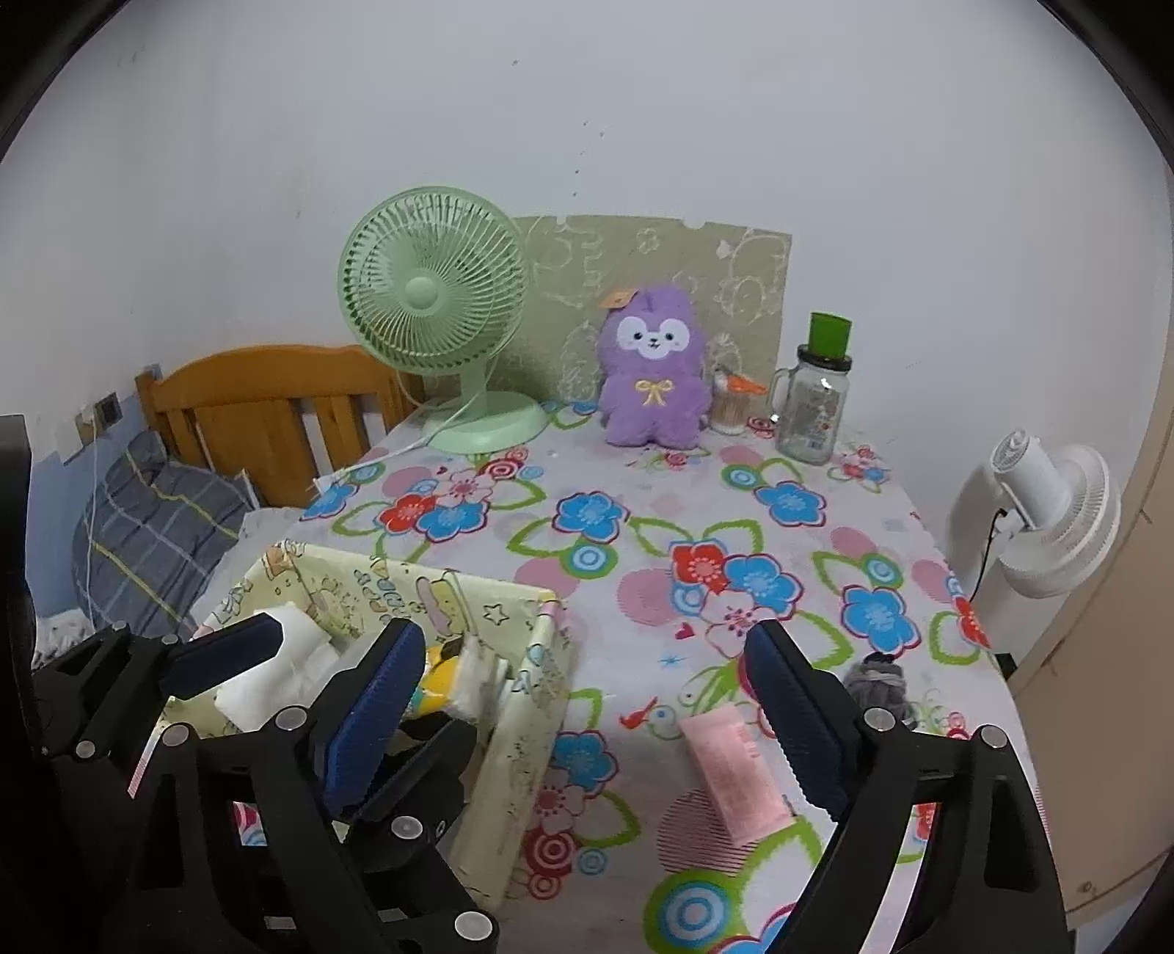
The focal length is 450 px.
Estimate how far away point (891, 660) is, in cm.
23.9
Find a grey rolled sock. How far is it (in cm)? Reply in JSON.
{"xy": [880, 682], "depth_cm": 22.9}
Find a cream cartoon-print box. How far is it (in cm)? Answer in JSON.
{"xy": [513, 734], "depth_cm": 16.0}
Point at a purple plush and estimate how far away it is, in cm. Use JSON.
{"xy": [650, 366], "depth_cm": 52.7}
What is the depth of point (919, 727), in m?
0.224
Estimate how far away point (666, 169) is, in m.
0.480
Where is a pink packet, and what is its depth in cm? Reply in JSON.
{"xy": [734, 770], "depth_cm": 22.0}
